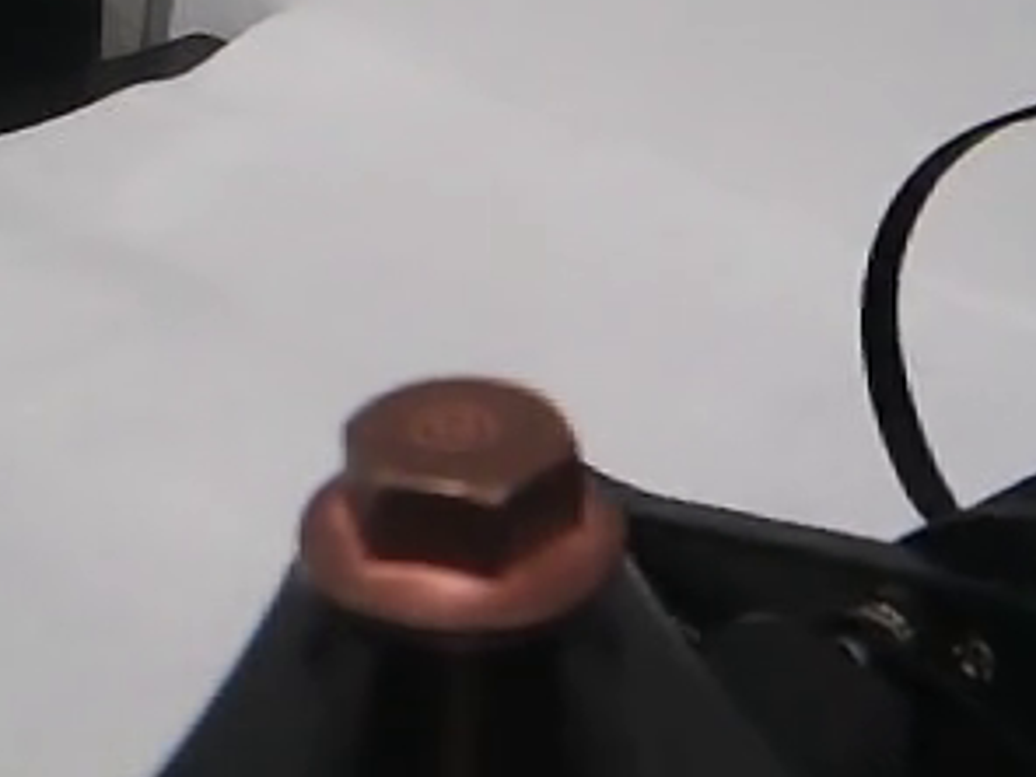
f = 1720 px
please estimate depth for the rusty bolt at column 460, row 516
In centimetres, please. 9.3 centimetres
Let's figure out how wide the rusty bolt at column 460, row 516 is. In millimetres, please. 18 millimetres
